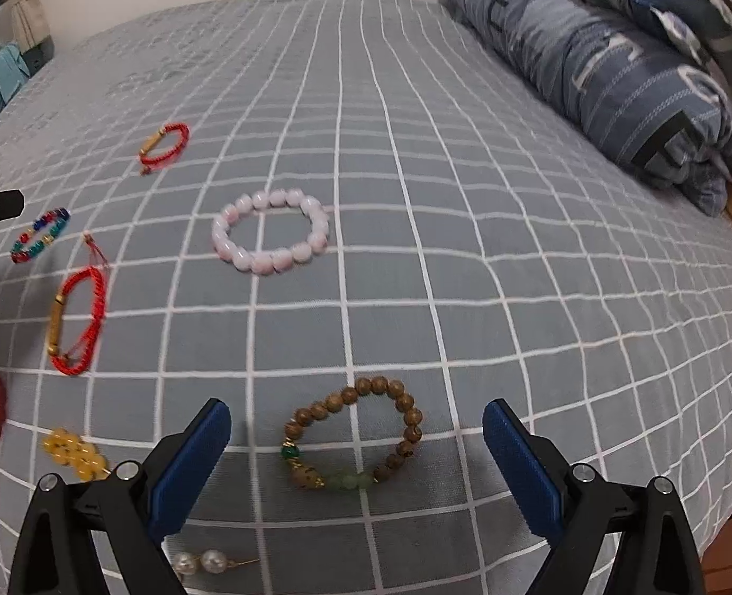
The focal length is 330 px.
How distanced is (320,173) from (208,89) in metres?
0.278

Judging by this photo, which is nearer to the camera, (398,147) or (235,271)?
(235,271)

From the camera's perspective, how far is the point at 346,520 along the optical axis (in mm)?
119

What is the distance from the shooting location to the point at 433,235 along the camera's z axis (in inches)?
8.25

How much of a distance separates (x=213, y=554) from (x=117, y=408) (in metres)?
0.088

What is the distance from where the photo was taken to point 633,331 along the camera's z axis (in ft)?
0.613

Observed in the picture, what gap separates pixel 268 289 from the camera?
0.173 metres

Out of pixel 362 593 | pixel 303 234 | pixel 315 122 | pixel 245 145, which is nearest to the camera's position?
pixel 362 593

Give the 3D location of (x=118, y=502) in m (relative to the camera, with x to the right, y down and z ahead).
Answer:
(-0.056, 0.046, 0.046)

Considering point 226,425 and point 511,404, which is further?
point 511,404

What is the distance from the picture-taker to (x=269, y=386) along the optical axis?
0.146 m

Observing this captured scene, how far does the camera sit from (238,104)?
0.998 feet

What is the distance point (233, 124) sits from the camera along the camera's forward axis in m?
0.274

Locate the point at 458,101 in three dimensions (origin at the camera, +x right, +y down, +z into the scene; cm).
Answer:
(12.3, -26.2, 36.6)

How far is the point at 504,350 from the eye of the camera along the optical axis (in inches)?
6.78

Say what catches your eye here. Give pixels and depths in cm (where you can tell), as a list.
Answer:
- pale pink bead bracelet (269,231)
- pin (200,561): 9.4 cm
- gold tube (56,324)
- bed (457,235): 21.3 cm

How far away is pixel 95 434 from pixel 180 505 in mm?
107

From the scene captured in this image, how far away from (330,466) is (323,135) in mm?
261
